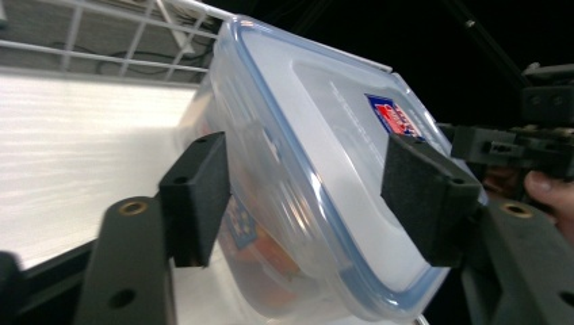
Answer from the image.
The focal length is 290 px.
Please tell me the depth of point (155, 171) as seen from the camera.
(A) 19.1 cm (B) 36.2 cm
B

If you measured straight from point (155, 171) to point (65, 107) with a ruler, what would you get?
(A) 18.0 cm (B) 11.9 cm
B

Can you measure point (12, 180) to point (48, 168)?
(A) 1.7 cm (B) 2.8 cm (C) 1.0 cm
B

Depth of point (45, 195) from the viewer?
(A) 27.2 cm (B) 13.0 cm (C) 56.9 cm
A

